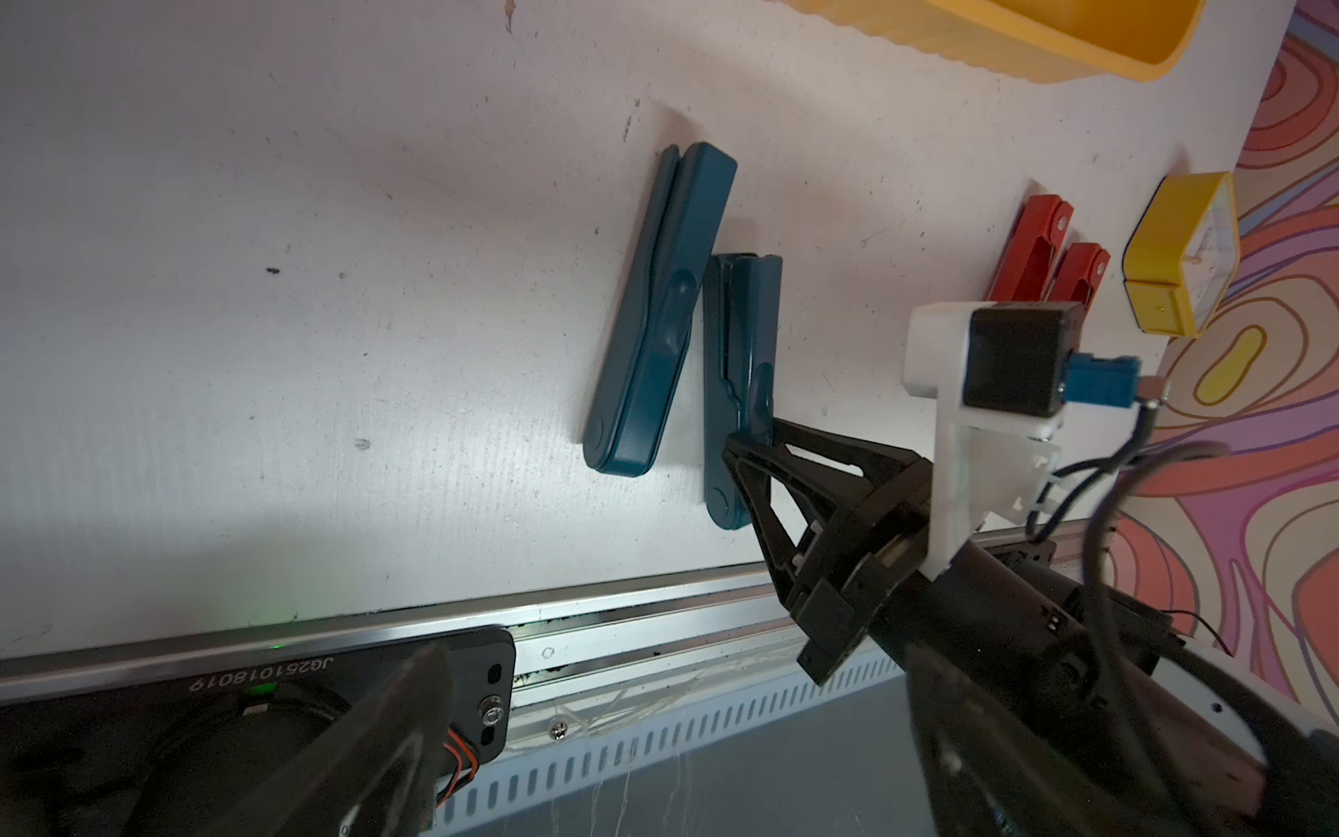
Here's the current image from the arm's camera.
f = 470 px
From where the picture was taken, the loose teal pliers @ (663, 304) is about 20.1 cm away.
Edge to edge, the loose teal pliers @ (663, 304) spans 3.4 cm.
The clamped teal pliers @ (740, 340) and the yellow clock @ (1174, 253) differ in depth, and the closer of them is the clamped teal pliers.
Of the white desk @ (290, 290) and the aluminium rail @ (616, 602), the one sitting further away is the aluminium rail.
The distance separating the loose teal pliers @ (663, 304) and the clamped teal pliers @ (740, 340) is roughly 4.8 cm.
